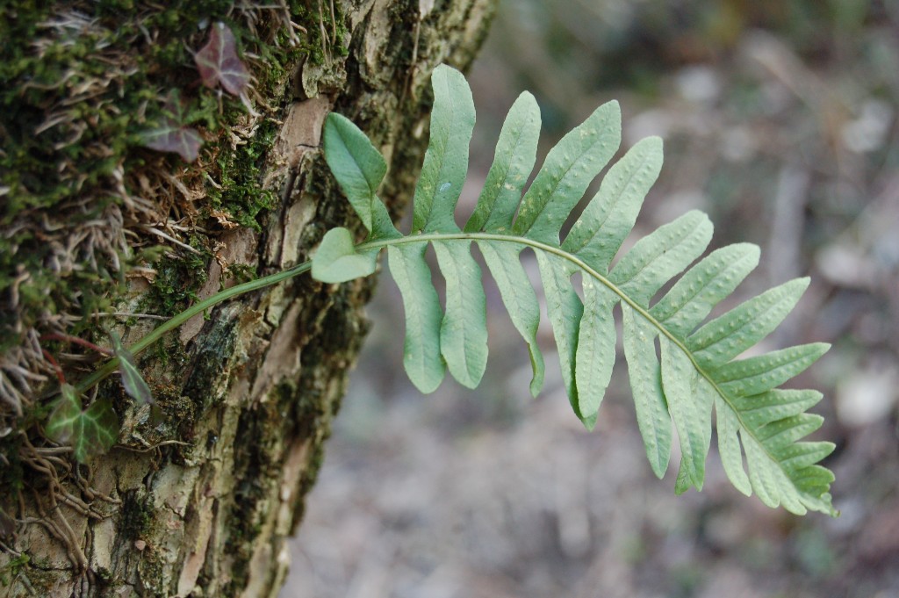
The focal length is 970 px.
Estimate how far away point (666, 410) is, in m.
0.323
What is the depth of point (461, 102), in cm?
30.2
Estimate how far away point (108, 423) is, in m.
0.290
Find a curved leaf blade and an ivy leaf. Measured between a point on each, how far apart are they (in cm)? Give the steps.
Curved leaf blade: pixel (646, 388), depth ≈ 32.3 cm
Ivy leaf: pixel (82, 424), depth ≈ 28.3 cm
Gap across the image ≈ 17.3 cm
Depth gap = 32.3 − 28.3 = 4.0 cm
Distance = √(gap across the image² + depth gap²) = √(17.3² + 4.0²) = 17.8 cm
